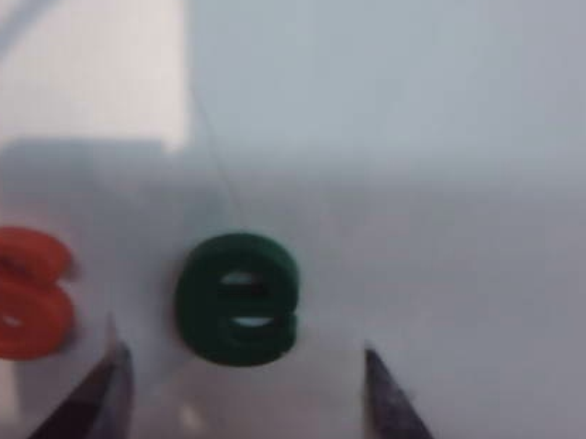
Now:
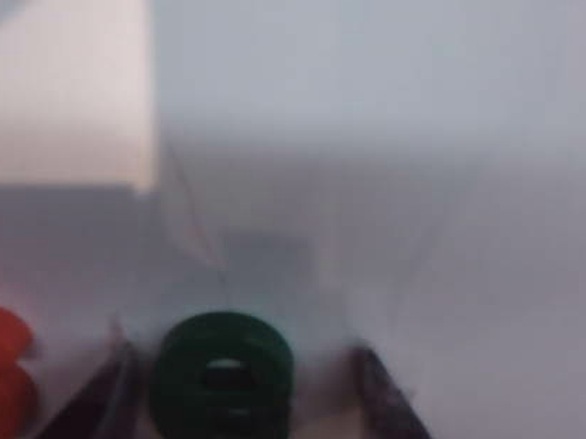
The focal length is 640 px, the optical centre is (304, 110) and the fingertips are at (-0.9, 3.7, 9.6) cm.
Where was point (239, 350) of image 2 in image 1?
[251, 261]
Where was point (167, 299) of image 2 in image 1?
[191, 226]
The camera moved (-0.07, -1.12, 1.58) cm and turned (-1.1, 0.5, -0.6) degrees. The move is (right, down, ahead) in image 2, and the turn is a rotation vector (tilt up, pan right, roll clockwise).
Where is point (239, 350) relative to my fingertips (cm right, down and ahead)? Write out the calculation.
In image 1: (251, 261)
Lens distortion: small
Without the rotation = (251, 261) rotated by (1.1, -0.5, 0.6) degrees = (244, 248)
Parallax in y = 248 − 350 = -102 px
Pixels from centre = 248 − 110 = 138 px
Depth = (focal length × move down − pixels from centre × move ahead) ÷ parallax = (640 × (-1.12) − 138 × 1.58) ÷ (-102) = (-716.8 − 218.04) ÷ (-102) = -934.84 ÷ (-102) = 9.2 cm
Right of the camera = (x − centre x) × depth ÷ focal length = (239 − 304) × 9.2 ÷ 640 = -0.9 cm
Down from the camera = (y − centre y) × depth ÷ focal length = (350 − 110) × 9.2 ÷ 640 = 3.5 cm
Offset = (right, down, depth) − fingertips = (-0.9, 3.5, 9.2) − (-0.9, 3.7, 9.6) = (0.0, -0.2, -0.4) cm
Is that point where the fingertips would close? yes
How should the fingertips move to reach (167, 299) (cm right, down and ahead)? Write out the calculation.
In image 1: (191, 226)
Lens distortion: small
Without the rotation = (191, 226) rotated by (1.1, -0.5, 0.6) degrees = (184, 212)
Parallax in y = 212 − 299 = -87 px
Pixels from centre = 212 − 110 = 102 px
Depth = (focal length × move down − pixels from centre × move ahead) ÷ parallax = (640 × (-1.12) − 102 × 1.58) ÷ (-87) = (-716.8 − 161.16) ÷ (-87) = -877.96 ÷ (-87) = 10.1 cm
Right of the camera = (x − centre x) × depth ÷ focal length = (167 − 304) × 10.1 ÷ 640 = -2.2 cm
Down from the camera = (y − centre y) × depth ÷ focal length = (299 − 110) × 10.1 ÷ 640 = 3.0 cm
Offset = (right, down, depth) − fingertips = (-2.2, 3.0, 10.1) − (-0.9, 3.7, 9.6) = (-1.3, -0.7, 0.5) cm
Is that point where the fingertips would close? maybe
